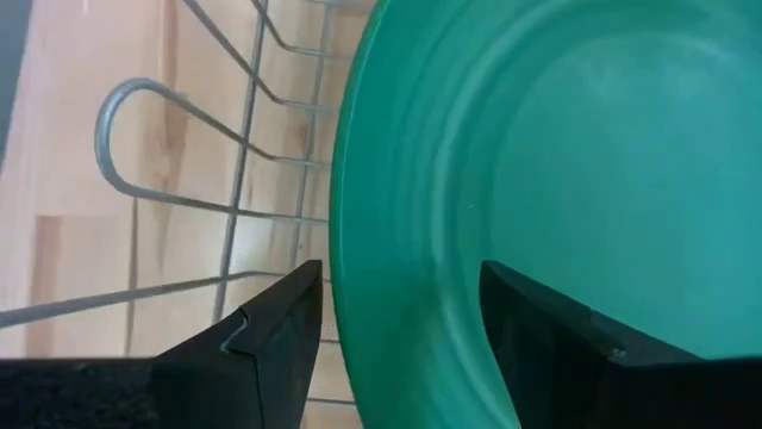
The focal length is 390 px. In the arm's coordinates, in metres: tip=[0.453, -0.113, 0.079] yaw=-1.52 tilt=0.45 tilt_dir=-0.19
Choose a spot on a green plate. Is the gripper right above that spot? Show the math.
Green plate: at (549, 141)
Spot straight below the gripper: (412, 275)
Offset right in the image ~ 0.052 m
Offset up in the image ~ 0.046 m
Image right, in the arm's axes = (cos(yaw), sin(yaw)) = (cos(-1.52), sin(-1.52)) = (0.051, -0.999)
Image up, in the arm's axes = (-sin(yaw), cos(yaw)) = (0.999, 0.051)
Move = offset right * image right + offset up * image up = 0.052 * (0.051, -0.999) + 0.046 * (0.999, 0.051) = (0.049, -0.050) m
Goal = tip + move = (0.453, -0.113) + (0.049, -0.050) = (0.502, -0.163) m
Distance to move = sqrt(0.049**2 + (-0.050)**2) = 0.070 m
Lined up (within 0.02 m)? 0.070 >= 0.02, so no
